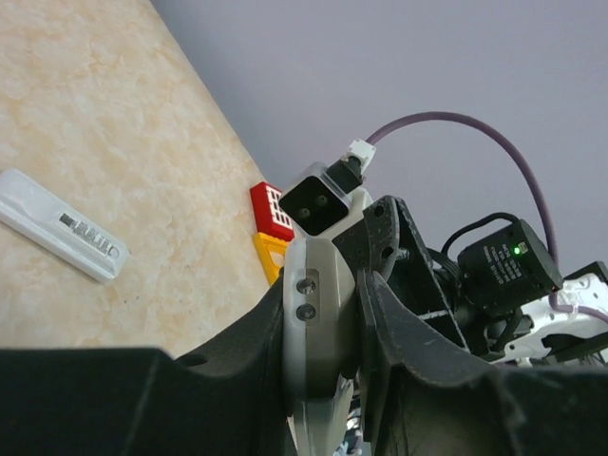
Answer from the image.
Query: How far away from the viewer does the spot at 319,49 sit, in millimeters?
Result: 740 millimeters
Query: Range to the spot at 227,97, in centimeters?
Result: 82.5 centimeters
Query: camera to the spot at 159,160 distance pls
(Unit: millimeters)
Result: 578 millimeters
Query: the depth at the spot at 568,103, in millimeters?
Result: 650 millimeters
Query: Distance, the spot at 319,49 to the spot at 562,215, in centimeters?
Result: 53.7 centimeters
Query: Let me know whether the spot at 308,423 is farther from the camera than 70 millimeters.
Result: Yes
